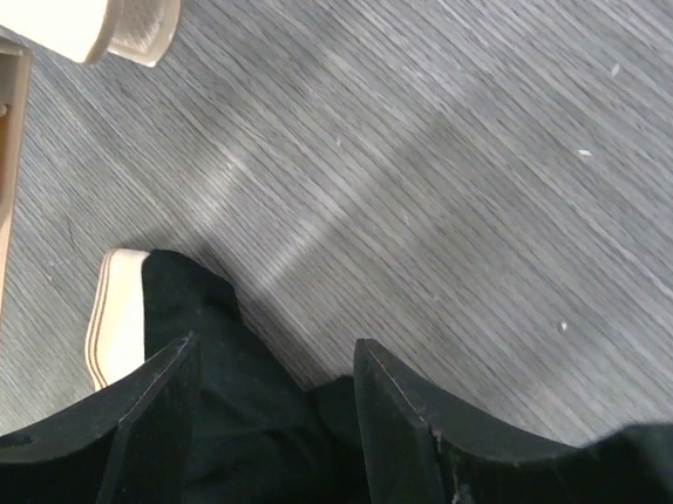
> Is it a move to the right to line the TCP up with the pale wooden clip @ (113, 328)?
no
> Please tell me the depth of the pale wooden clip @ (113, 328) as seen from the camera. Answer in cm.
21.9
